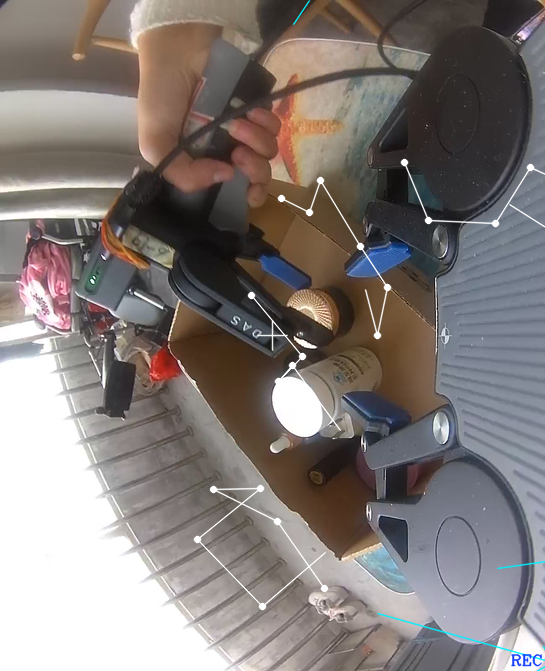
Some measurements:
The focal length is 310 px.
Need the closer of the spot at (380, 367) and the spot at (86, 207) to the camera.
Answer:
spot at (380, 367)
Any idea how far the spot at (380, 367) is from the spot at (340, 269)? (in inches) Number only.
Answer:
4.4
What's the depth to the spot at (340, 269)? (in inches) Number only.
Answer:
12.8
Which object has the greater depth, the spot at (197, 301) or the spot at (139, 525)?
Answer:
spot at (139, 525)
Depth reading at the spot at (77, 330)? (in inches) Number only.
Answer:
45.6
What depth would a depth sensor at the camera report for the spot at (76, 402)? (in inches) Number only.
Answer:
52.6
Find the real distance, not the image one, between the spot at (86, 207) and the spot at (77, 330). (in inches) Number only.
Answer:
21.8
